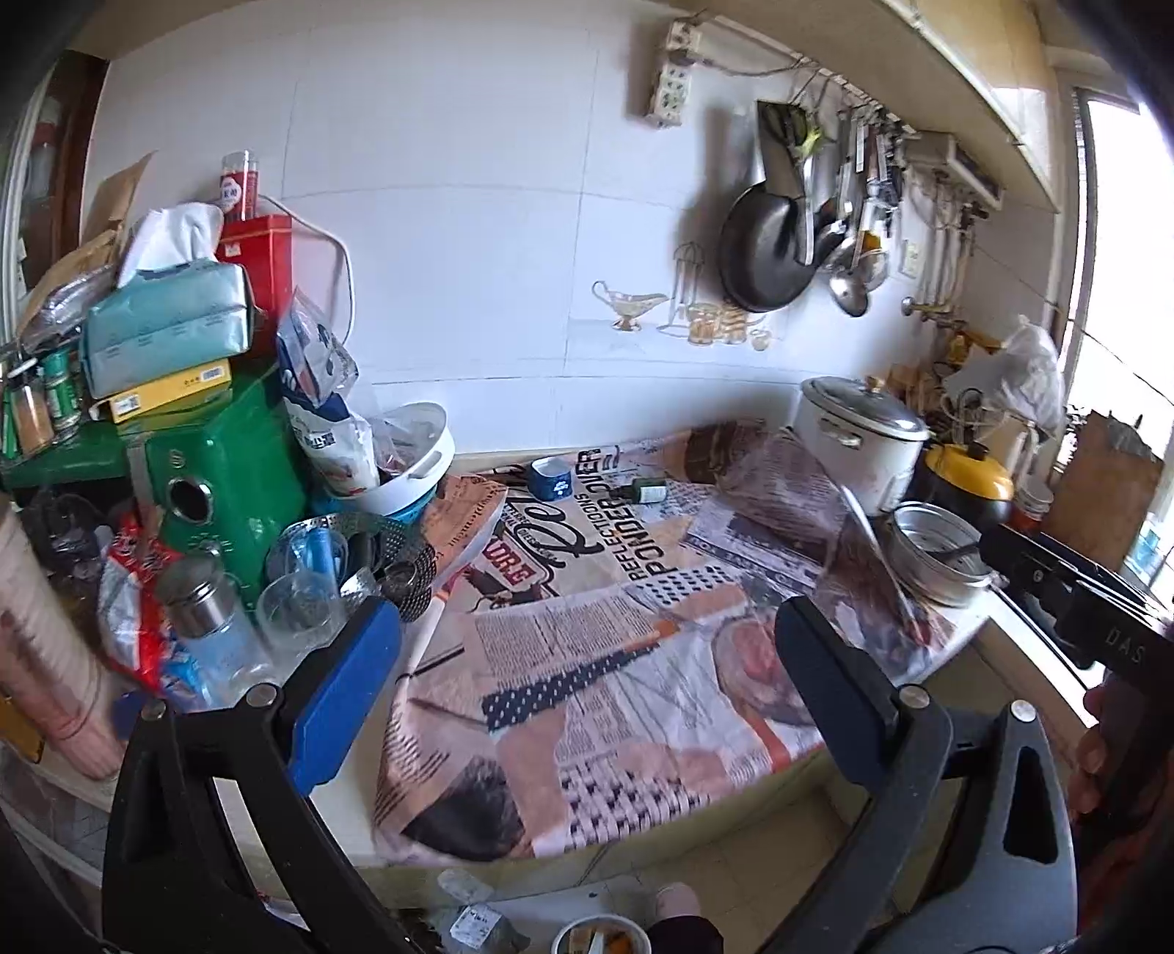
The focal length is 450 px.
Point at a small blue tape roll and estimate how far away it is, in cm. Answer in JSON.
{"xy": [551, 478], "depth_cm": 65.4}
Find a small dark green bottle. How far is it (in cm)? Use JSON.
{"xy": [646, 489], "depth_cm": 65.8}
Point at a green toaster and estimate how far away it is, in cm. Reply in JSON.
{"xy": [219, 492], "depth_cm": 28.6}
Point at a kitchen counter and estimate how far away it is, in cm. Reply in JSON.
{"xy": [344, 821], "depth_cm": 23.4}
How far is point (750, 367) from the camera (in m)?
0.775
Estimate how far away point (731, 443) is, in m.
0.817
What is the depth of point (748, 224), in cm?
56.5
